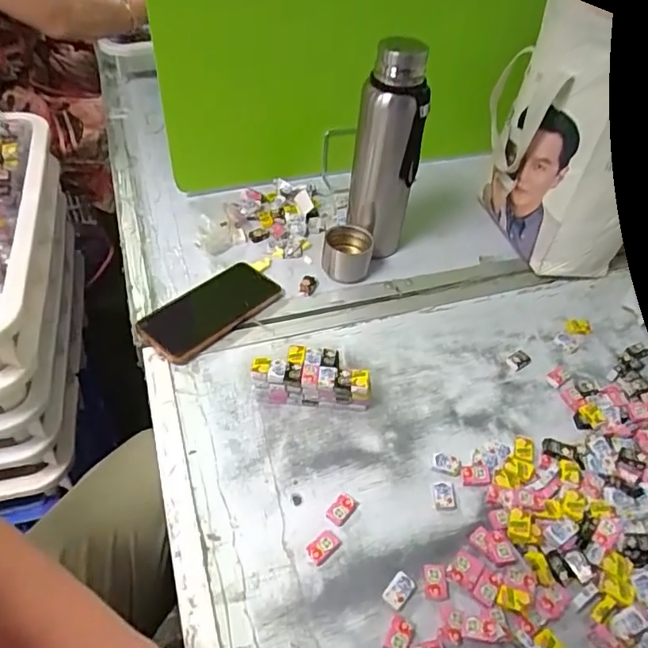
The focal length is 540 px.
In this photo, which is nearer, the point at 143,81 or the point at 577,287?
the point at 577,287

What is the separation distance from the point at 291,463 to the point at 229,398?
100mm

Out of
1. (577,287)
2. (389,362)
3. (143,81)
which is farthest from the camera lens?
(143,81)

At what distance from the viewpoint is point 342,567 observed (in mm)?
456

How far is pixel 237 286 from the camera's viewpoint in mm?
664

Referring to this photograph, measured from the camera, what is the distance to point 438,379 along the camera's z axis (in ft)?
1.958

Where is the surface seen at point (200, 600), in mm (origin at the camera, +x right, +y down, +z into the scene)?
(-99, 220, 431)

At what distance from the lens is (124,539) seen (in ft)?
1.675

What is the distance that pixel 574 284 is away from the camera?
71.9 centimetres

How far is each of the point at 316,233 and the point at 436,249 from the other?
171mm

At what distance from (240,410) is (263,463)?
0.065 m

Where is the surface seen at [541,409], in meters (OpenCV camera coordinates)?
(0.232, 0.091, 0.576)

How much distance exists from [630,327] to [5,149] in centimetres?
83.1

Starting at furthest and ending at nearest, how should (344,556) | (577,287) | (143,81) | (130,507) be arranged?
(143,81) → (577,287) → (130,507) → (344,556)

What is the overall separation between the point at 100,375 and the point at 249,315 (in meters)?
0.602

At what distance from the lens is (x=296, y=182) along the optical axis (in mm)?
814

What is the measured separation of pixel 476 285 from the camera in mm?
706

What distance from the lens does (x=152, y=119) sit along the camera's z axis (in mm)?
892

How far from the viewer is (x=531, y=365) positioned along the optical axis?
0.614 meters

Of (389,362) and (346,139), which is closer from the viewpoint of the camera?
(389,362)

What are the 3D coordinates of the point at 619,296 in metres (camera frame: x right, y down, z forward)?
(0.385, -0.036, 0.702)

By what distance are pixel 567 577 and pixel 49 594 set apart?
389mm

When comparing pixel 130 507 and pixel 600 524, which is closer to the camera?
pixel 600 524
